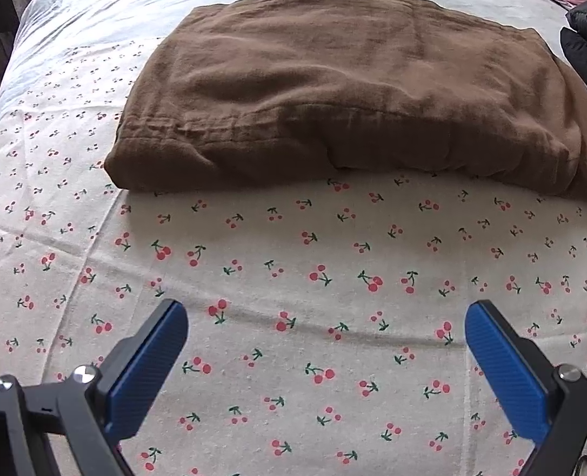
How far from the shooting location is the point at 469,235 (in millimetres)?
234

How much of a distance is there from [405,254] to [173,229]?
0.17 meters

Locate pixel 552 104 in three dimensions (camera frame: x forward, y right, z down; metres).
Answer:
(0.281, 0.298, -0.154)

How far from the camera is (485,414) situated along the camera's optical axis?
0.17m

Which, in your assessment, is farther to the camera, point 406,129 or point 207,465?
point 406,129

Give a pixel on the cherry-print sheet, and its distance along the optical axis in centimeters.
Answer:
[338, 357], 19.3 centimeters

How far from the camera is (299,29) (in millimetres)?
320

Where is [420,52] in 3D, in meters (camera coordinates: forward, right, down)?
(0.308, 0.135, -0.204)

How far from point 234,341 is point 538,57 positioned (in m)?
0.50

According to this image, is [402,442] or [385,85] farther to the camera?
[385,85]

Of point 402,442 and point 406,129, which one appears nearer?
point 402,442

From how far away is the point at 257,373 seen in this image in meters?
0.19

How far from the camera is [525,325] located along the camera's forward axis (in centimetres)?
19.3

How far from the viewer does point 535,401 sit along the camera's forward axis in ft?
0.19

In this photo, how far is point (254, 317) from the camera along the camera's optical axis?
20.6 cm

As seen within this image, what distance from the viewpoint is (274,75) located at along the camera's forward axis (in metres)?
0.26

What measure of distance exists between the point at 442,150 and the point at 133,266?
0.26 meters

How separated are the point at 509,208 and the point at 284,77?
22.6cm
